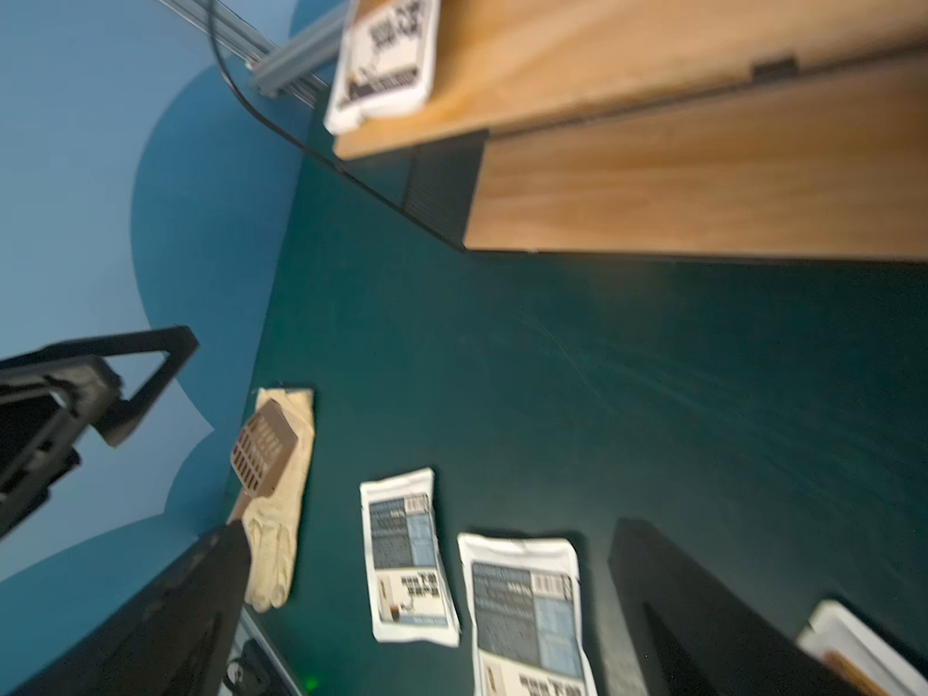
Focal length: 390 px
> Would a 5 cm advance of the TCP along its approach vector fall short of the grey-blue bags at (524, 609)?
yes
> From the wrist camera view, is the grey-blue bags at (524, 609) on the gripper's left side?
no
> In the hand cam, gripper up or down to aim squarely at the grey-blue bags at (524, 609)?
down
